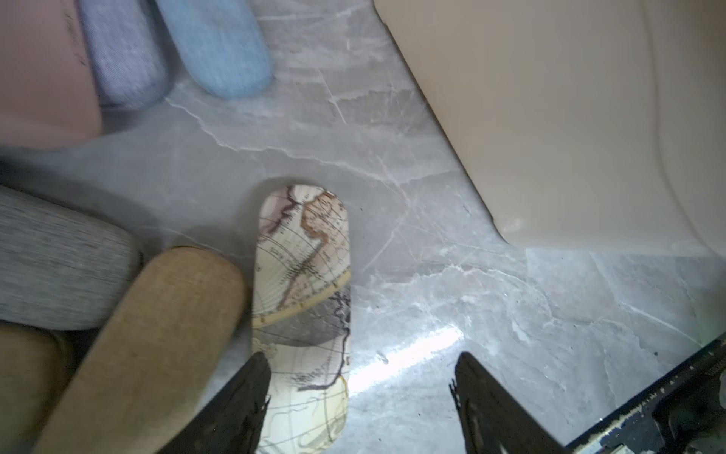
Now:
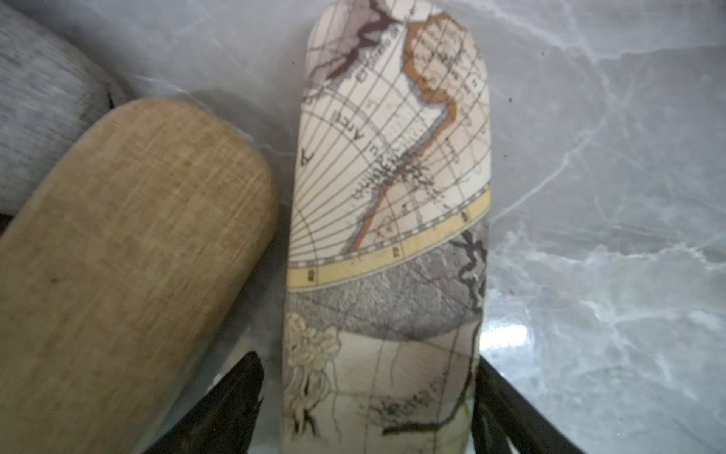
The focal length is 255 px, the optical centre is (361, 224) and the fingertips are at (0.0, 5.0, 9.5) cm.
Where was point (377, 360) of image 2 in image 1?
[294, 356]
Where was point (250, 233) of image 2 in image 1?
[235, 308]
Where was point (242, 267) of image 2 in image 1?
[232, 326]
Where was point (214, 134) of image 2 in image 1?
[211, 262]
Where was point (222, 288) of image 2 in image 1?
[223, 340]
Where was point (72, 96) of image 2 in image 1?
[125, 256]
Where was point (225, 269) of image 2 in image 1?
[224, 330]
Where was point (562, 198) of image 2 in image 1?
[394, 253]
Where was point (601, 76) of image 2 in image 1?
[402, 191]
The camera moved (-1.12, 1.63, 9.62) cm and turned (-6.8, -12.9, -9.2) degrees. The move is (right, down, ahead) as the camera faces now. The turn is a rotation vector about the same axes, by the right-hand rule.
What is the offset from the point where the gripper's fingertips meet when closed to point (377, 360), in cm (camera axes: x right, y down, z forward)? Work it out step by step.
In image 1: (294, 356)
Lens distortion: small, but non-square pixels can throw off triangulation
Depth ≈ 6.8 cm
Right of the camera ≈ 0.4 cm
Down from the camera ≈ 3.4 cm
Offset = (right, down, depth) - fingertips = (0.4, 3.4, 6.8) - (0.0, 5.0, 9.5) = (0.4, -1.6, -2.7) cm
Would closing now pinch that exact spot? no
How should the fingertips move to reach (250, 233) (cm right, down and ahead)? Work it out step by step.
In image 1: (235, 308)
Lens distortion: small
Without the rotation = (235, 308) rotated by (6.8, 12.9, 9.2) degrees = (294, 256)
Parallax in x = 294 - 250 = 44 px
Pixels from centre = 294 - 361 = -67 px
Depth = (focal length * move right - pixels from centre * move ahead) / parallax = (255 * (-1.12) - (-67) * 9.62) / 44 = (-285.6 - (-644.54)) / 44 = 358.94 / 44 = 8.2 cm
Right of the camera = (x - centre x) * depth / focal length = (250 - 361) * 8.2 / 255 = -3.6 cm
Down from the camera = (y - centre y) * depth / focal length = (233 - 224) * 8.2 / 255 = 0.3 cm
Offset = (right, down, depth) - fingertips = (-3.6, 0.3, 8.2) - (0.0, 5.0, 9.5) = (-3.6, -4.7, -1.3) cm
Would closing now pinch that exact spot? no
